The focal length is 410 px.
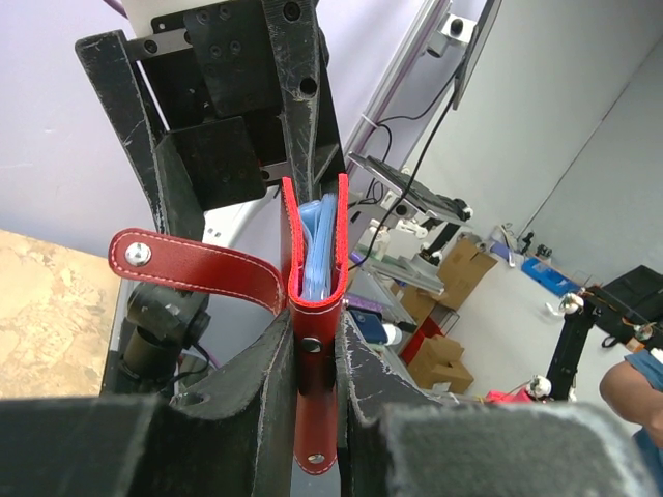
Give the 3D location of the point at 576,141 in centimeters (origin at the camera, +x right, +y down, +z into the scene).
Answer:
(170.2, -78.9, 285.5)

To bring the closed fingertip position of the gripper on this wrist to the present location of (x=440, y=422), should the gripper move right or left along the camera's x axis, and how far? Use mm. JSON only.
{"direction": "right", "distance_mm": 16}

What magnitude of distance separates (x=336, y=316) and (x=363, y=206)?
0.763m

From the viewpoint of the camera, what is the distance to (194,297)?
460 millimetres

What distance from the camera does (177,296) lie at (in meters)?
0.452

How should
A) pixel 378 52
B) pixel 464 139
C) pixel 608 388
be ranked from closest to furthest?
pixel 378 52 → pixel 608 388 → pixel 464 139

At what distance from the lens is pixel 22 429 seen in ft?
0.104

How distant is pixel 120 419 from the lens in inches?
1.27

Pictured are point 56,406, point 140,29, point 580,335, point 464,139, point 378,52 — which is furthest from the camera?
point 464,139

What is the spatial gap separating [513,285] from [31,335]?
2723 millimetres

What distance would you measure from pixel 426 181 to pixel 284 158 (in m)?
2.459

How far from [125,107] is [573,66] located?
3056mm

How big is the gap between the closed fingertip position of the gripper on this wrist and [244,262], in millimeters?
38

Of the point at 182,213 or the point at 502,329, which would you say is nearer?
the point at 182,213

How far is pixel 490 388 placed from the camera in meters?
2.596

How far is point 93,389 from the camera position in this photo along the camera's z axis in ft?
1.510

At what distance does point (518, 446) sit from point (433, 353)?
2720mm

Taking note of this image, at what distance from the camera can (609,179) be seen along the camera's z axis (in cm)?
268.5

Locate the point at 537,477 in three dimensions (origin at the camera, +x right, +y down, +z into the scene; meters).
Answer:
(0.015, 0.017, 0.030)

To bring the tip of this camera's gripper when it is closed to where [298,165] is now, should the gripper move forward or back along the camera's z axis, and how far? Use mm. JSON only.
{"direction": "forward", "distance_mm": 29}

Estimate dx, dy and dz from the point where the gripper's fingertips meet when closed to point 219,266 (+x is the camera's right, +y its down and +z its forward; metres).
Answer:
(-0.039, -0.019, 0.010)

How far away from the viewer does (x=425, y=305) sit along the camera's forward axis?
271.5 centimetres

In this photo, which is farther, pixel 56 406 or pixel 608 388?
pixel 608 388

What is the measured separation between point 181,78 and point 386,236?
4.285ft

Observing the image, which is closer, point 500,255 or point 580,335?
point 580,335

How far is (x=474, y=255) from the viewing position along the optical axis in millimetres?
2795

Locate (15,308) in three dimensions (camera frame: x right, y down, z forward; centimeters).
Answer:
(-40.9, 7.1, 50.5)
